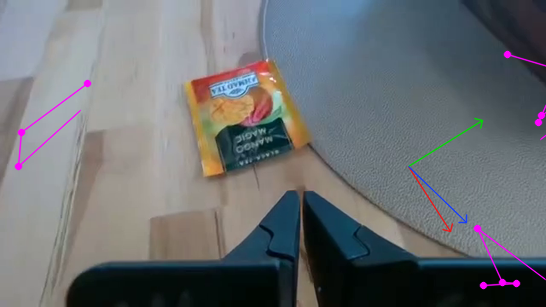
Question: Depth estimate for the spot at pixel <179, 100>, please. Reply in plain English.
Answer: 186 millimetres from the camera.

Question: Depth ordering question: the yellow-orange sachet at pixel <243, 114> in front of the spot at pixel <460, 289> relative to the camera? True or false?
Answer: False

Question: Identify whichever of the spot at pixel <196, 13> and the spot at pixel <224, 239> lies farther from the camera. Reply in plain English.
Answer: It would be the spot at pixel <196, 13>.

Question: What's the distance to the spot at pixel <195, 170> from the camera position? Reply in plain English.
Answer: 162 millimetres or so.

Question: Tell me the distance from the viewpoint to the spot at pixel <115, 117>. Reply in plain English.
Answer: Depth: 180 millimetres.

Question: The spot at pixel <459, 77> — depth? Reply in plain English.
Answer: Estimated at 191 millimetres.

